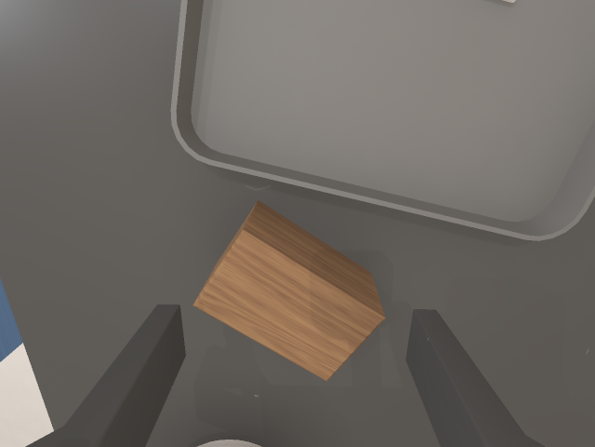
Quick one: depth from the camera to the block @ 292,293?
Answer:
Looks like 13.2 cm.
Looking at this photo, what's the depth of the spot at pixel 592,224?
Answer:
Maybe 15.8 cm.
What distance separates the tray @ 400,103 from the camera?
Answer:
14.1 cm.
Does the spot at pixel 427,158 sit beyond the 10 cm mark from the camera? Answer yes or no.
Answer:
Yes.
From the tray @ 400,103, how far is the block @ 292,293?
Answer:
Around 8.7 cm, point to point.
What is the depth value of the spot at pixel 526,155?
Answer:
14.6 cm or so.
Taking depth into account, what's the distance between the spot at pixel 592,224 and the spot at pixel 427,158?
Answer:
Roughly 8.4 cm.
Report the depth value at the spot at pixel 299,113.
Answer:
14.4 cm or so.
